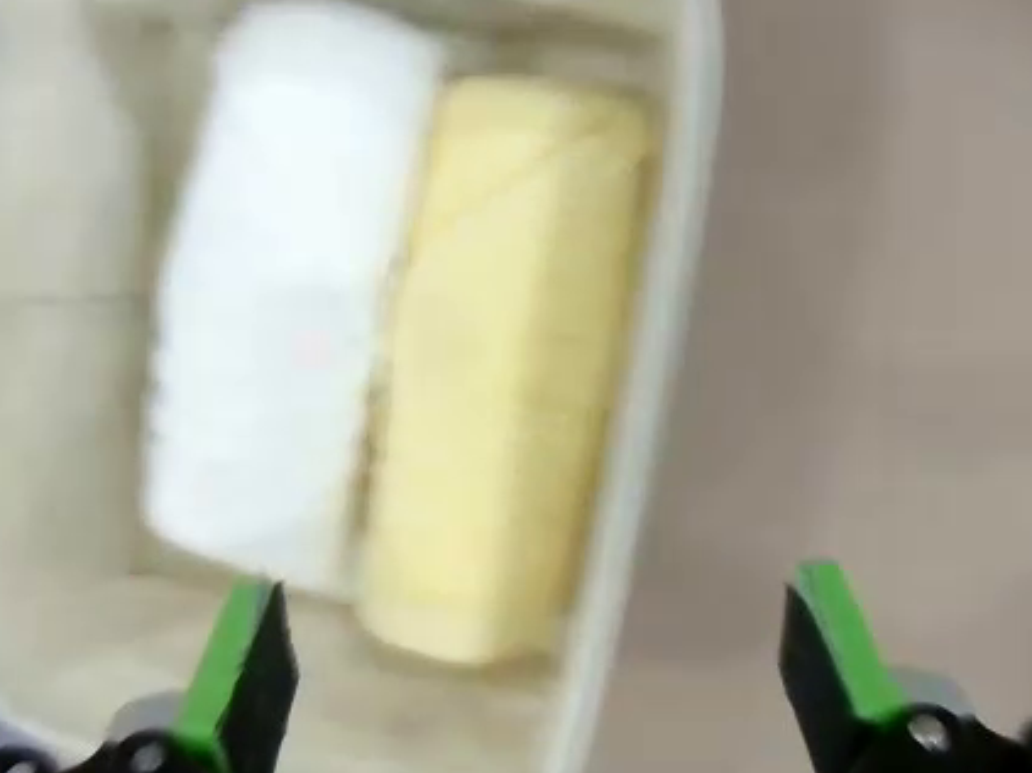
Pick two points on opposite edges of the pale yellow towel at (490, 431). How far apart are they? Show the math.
Actual span ≈ 21.1 cm
Edge pixels: (448, 661), (556, 82)
Span in pixels = √((556 − 448)² + (661 − 82)²) = 589 px
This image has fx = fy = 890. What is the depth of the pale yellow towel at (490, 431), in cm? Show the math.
Depth = focal length × actual span / span in pixels = 890 × 21.1 / 589 = 31.9 cm
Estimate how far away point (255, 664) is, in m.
0.116
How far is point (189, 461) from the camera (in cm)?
30.9
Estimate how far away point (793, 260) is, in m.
0.362
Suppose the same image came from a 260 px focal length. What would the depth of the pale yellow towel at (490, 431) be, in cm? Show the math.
Depth = focal length × actual span / span in pixels = 260 × 21.1 / 589 = 9.3 cm
